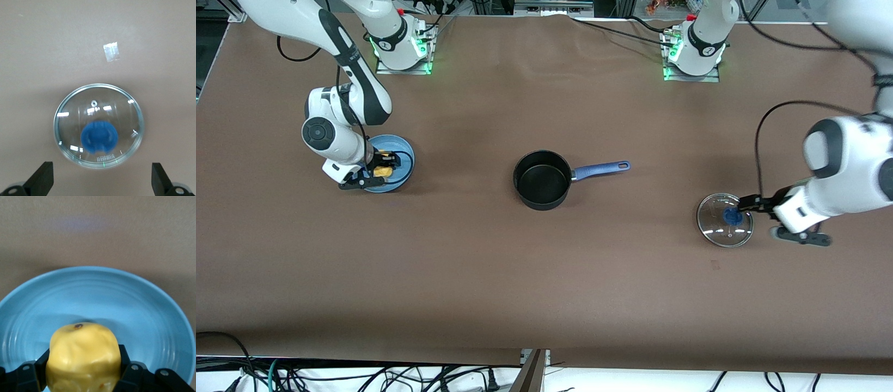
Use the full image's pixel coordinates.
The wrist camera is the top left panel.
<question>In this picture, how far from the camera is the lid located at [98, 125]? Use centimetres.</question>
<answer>~26.7 cm</answer>
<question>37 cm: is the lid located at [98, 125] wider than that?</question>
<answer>No</answer>
